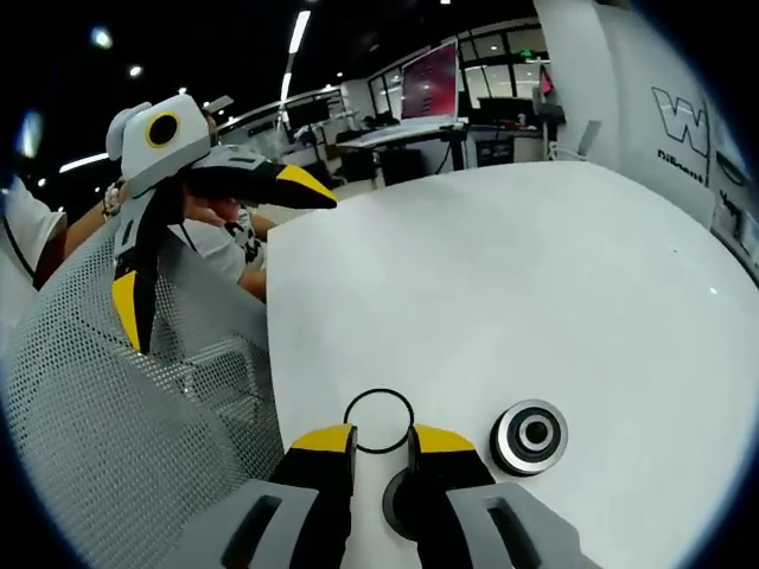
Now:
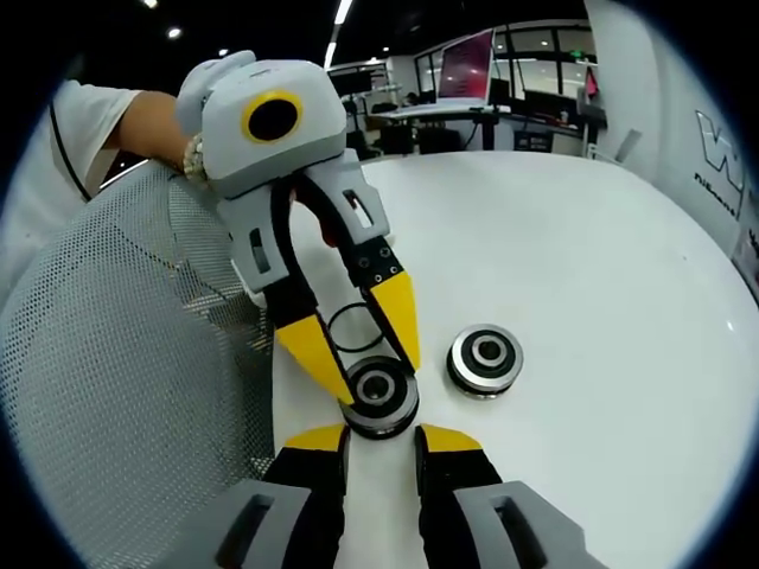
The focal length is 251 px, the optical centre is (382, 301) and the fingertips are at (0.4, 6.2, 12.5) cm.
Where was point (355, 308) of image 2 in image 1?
[375, 393]
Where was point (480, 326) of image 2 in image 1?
[520, 397]
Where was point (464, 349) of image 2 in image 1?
[509, 435]
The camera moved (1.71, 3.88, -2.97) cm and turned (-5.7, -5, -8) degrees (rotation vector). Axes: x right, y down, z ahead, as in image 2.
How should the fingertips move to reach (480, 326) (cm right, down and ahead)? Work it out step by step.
Same point in image 1: (520, 397)
Lens distortion: too large to triangulate
Depth by eye ~ 14.0 cm
Right of the camera ~ 5.8 cm
Down from the camera ~ 1.5 cm
From the fingertips = (right, down, depth) - fingertips = (5.8, 1.5, 14.0) - (0.4, 6.2, 12.5) = (5.4, -4.7, 1.5) cm
Is that point where the fingertips would close? no
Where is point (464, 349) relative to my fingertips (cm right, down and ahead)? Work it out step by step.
Same point in image 1: (509, 435)
Lens distortion: too large to triangulate
Depth by eye ~ 13.2 cm
Right of the camera ~ 4.5 cm
Down from the camera ~ 2.6 cm
From the fingertips = (right, down, depth) - fingertips = (4.5, 2.6, 13.2) - (0.4, 6.2, 12.5) = (4.1, -3.6, 0.7) cm
Is that point where the fingertips would close? no
